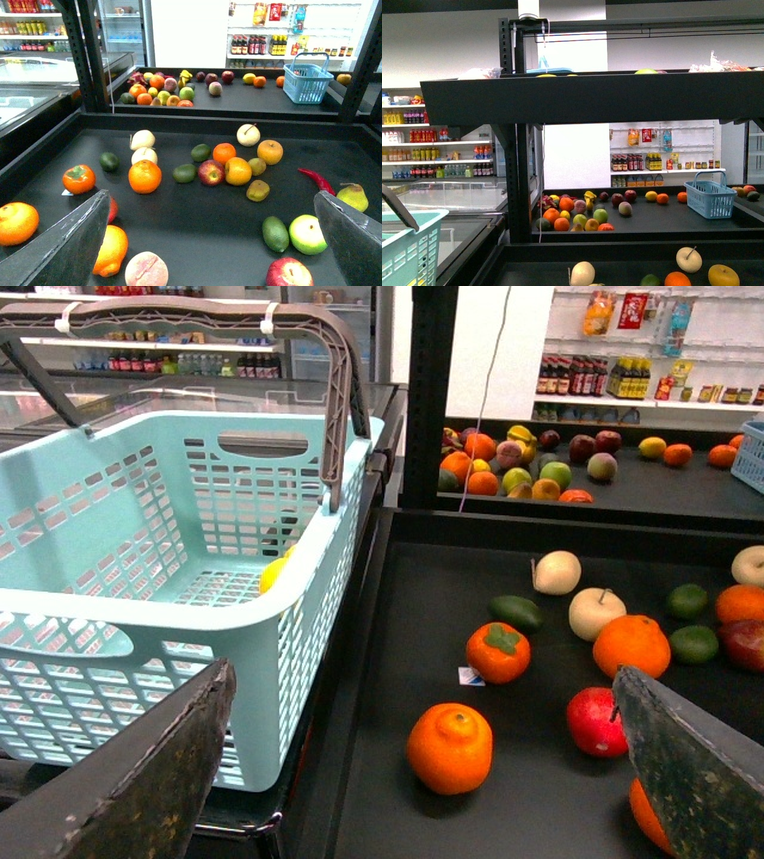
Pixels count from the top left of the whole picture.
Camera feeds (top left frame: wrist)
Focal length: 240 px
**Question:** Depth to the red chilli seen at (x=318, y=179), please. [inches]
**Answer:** 28.6 in.

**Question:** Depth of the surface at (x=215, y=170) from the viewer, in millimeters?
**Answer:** 718 mm.

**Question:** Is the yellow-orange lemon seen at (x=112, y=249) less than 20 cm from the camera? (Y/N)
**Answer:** N.

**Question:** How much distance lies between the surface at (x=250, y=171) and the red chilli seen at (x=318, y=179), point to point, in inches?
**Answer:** 8.3 in.

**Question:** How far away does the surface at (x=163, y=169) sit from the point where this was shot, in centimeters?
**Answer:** 80.9 cm.

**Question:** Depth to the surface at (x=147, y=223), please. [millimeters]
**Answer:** 619 mm.

